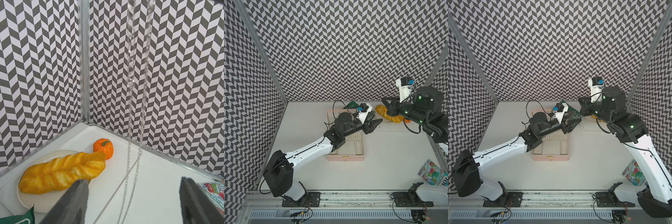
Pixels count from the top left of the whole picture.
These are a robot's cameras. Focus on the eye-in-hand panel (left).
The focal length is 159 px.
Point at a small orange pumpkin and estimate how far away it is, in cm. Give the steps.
Location: (104, 149)
Opposite edges: (95, 142), (113, 153)
Apparent span = √((113 - 95)² + (153 - 142)²) = 21 px
Real span ≈ 7.1 cm
Distance from the camera = focal length · real span / apparent span = 159 · 7.1 / 21 = 53.8 cm
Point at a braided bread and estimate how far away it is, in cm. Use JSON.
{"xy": [63, 172], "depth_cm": 43.9}
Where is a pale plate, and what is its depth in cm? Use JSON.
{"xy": [28, 199], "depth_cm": 41.7}
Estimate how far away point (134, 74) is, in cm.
61.3
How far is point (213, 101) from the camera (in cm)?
52.3
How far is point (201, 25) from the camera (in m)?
0.469
